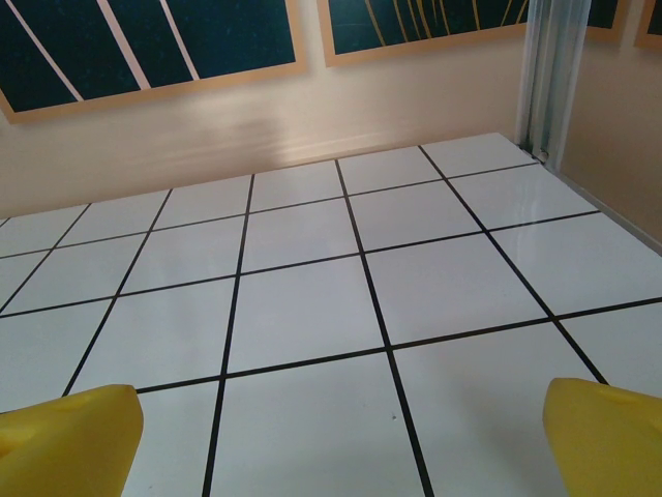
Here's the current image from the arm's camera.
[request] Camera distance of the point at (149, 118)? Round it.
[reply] 18 in
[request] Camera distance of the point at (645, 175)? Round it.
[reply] 14 in
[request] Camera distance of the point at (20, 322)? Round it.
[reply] 12 in
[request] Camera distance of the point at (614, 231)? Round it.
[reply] 12 in
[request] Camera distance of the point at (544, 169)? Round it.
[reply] 16 in
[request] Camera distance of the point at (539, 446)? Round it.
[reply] 7 in
